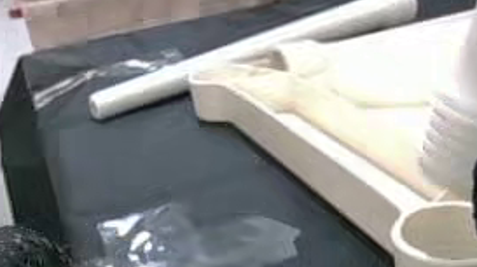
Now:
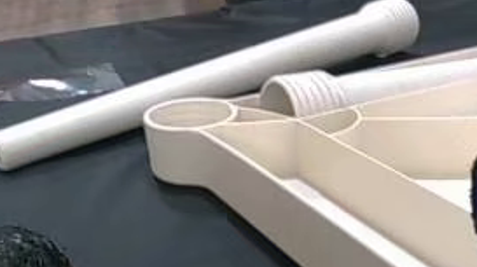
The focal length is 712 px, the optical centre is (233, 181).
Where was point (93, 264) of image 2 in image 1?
[151, 164]
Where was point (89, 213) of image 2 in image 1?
[152, 139]
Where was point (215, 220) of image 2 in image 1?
[232, 138]
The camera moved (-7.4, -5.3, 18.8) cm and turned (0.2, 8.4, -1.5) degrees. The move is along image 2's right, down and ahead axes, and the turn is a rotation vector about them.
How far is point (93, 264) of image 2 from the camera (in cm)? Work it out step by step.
Same point in image 1: (151, 164)
Lens distortion: small
Without the rotation = (151, 164) rotated by (-0.2, -8.4, 1.5) degrees = (43, 162)
Disparity in y = 162 - 264 = -102 px
Pixels from centre = 162 - 181 = -19 px
Depth = (focal length * move down - pixels from centre * move ahead) / disparity = (712 * (-5.3) - (-19) * 18.8) / (-102) = (-3773.6 - (-357.2)) / (-102) = -3416.4 / (-102) = 33.5 cm
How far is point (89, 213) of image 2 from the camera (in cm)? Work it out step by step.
Same point in image 1: (152, 139)
Lens distortion: small
Without the rotation = (152, 139) rotated by (-0.2, -8.4, 1.5) degrees = (45, 137)
Disparity in y = 137 - 213 = -76 px
Pixels from centre = 137 - 181 = -44 px
Depth = (focal length * move down - pixels from centre * move ahead) / disparity = (712 * (-5.3) - (-44) * 18.8) / (-76) = (-3773.6 - (-827.2)) / (-76) = -2946.4 / (-76) = 38.8 cm
